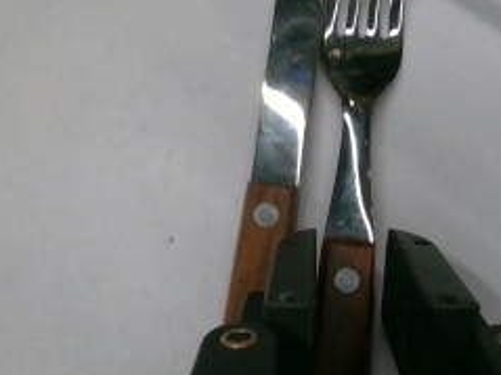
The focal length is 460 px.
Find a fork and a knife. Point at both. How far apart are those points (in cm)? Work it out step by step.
Fork: at (363, 45), depth ≈ 13.2 cm
Knife: at (267, 223), depth ≈ 11.2 cm
Gap in the image plane ≈ 5.9 cm
Depth gap = 13.2 - 11.2 = 2.0 cm
Distance = sqrt(gap in the image plane^2 + depth gap^2) = sqrt(5.9^2 + 2.0^2) = 6.2 cm
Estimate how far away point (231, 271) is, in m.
0.114
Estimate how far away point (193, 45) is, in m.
0.136
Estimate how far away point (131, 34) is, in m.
0.137
